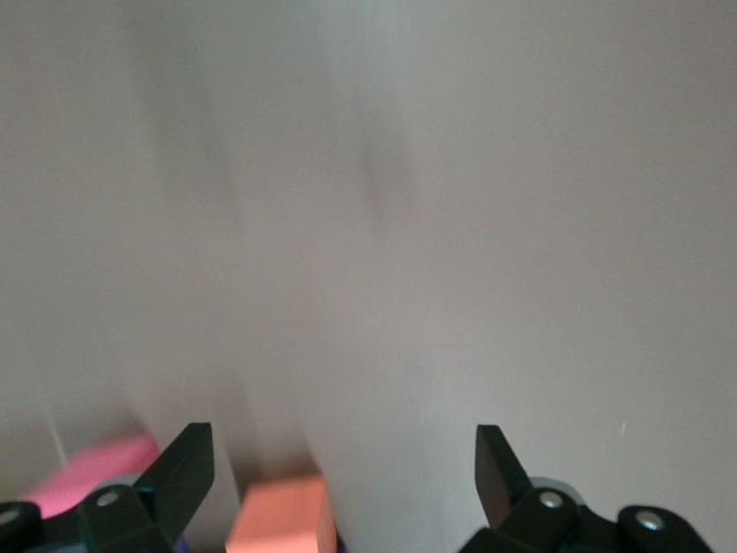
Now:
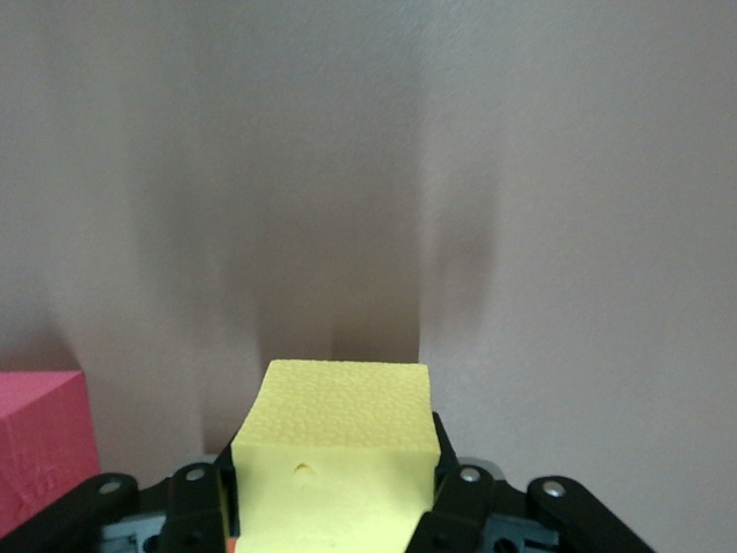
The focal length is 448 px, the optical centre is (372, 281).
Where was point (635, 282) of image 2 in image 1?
[446, 322]
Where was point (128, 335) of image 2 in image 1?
[175, 412]
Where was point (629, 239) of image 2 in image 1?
[436, 300]
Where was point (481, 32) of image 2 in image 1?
[327, 214]
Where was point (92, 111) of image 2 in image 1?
[133, 296]
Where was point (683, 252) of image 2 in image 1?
[467, 301]
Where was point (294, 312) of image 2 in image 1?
[264, 379]
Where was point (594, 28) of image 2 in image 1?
[384, 199]
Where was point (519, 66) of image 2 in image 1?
[351, 226]
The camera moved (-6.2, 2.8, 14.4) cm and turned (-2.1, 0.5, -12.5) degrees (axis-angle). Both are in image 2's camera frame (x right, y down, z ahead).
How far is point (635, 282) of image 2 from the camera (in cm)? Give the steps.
Same point in image 1: (446, 322)
Lens distortion: small
Without the rotation = (446, 322) rotated by (2.1, -0.5, 12.5) degrees = (433, 320)
Parallax in x = 433 - 635 = -202 px
Pixels from centre = 433 - 372 = 61 px
Depth = (focal length * move right - pixels from centre * move ahead) / parallax = (448 * (-6.2) - 61 * 14.4) / (-202) = (-2777.6 - 878.4) / (-202) = -3656 / (-202) = 18.1 cm
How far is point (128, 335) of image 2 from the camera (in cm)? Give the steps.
Same point in image 1: (175, 412)
Lens distortion: small
Without the rotation = (175, 412) rotated by (2.1, -0.5, 12.5) degrees = (150, 349)
Parallax in x = 150 - 128 = 22 px
Pixels from centre = 150 - 372 = -222 px
Depth = (focal length * move right - pixels from centre * move ahead) / parallax = (448 * (-6.2) - (-222) * 14.4) / 22 = (-2777.6 - (-3196.8)) / 22 = 419.2 / 22 = 19.1 cm
